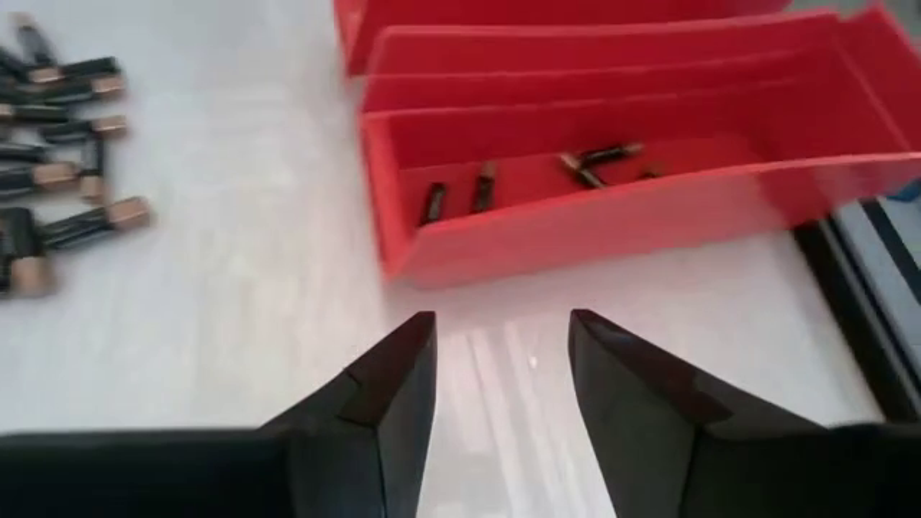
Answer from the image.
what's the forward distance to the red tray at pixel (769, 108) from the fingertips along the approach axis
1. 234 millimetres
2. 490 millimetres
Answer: 1.
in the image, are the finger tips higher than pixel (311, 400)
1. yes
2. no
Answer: 1.
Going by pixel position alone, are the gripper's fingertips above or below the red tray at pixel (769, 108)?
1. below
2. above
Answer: 1.
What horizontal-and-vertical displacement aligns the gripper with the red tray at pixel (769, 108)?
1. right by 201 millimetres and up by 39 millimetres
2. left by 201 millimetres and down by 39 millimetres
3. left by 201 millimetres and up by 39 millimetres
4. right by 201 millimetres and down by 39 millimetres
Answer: 1.
